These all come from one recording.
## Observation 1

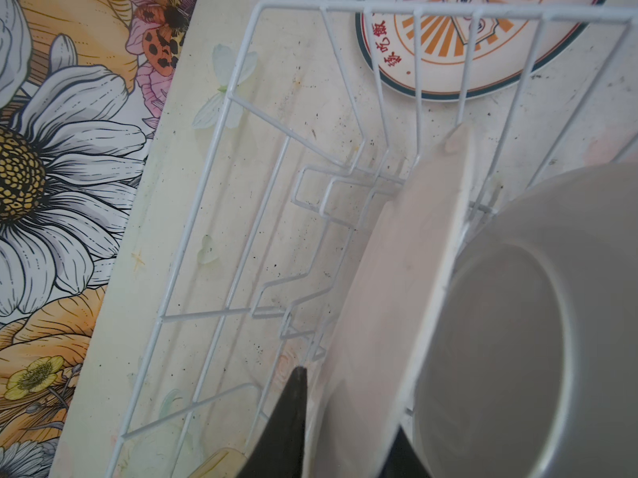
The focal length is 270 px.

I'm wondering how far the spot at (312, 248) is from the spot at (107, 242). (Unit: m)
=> As the crow flies, the spot at (107, 242) to the spot at (312, 248) is 0.359 metres.
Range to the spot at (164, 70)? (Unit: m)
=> The spot at (164, 70) has a depth from the camera of 0.401 metres.
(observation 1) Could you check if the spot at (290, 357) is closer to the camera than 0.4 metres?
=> yes
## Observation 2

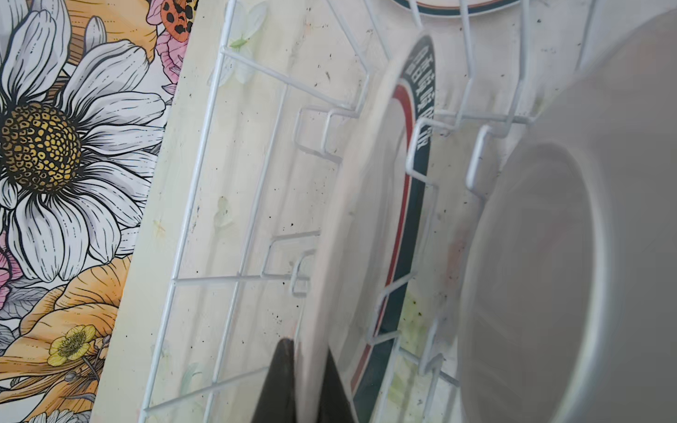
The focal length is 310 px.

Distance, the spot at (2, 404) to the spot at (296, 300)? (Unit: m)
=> Going straight from the spot at (2, 404) to the spot at (296, 300) covers 0.471 metres.
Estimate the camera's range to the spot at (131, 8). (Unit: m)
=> Seen from the camera, the spot at (131, 8) lies at a depth of 0.352 metres.
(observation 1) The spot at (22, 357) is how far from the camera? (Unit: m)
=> The distance from the camera to the spot at (22, 357) is 0.403 metres.
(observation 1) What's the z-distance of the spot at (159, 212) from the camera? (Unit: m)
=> The camera sees the spot at (159, 212) at a depth of 0.379 metres.
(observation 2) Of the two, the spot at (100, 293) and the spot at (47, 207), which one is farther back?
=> Looking at the spot at (100, 293) and the spot at (47, 207), the one further back is the spot at (100, 293).
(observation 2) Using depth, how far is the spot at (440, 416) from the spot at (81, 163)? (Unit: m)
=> The Euclidean distance from the spot at (440, 416) to the spot at (81, 163) measures 0.464 metres.
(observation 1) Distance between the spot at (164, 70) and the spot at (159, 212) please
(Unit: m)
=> distance from the spot at (164, 70) to the spot at (159, 212) is roughly 0.200 metres
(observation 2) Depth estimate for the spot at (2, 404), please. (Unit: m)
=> Along the camera's viewing axis, the spot at (2, 404) is 0.403 metres out.
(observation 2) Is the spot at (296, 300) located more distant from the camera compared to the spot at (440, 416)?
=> yes
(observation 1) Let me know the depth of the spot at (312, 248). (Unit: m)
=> Relative to the camera, the spot at (312, 248) sits at a depth of 0.264 metres.
